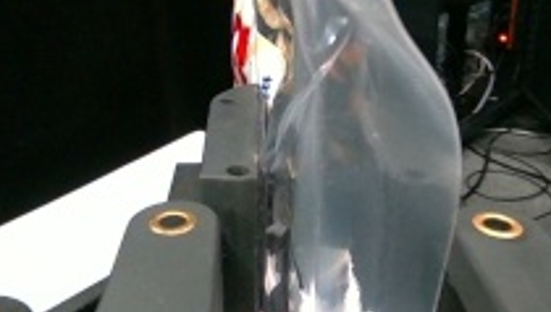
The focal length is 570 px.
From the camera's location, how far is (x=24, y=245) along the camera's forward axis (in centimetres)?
53.6

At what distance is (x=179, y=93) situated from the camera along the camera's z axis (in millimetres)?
1523

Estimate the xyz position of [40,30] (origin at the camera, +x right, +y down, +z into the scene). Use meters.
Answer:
(-0.516, -0.277, 1.214)

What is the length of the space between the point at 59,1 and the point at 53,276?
908 millimetres

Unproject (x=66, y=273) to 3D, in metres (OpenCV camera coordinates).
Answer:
(-0.179, 0.101, 0.490)

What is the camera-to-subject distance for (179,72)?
1503 mm

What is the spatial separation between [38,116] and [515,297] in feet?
4.360

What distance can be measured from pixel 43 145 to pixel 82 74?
0.612 feet

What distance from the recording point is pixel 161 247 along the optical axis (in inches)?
2.69

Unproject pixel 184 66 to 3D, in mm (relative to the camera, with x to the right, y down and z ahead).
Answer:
(-243, -241, 1509)

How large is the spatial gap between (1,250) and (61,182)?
85.7 centimetres

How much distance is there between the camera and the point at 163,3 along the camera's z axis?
1.410m

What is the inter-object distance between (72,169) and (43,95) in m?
0.199

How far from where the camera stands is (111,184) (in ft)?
2.031

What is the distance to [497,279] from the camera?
0.215ft

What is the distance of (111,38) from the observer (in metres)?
1.336

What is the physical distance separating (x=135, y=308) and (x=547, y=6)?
80.34 inches

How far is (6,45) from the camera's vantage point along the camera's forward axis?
1.174 metres
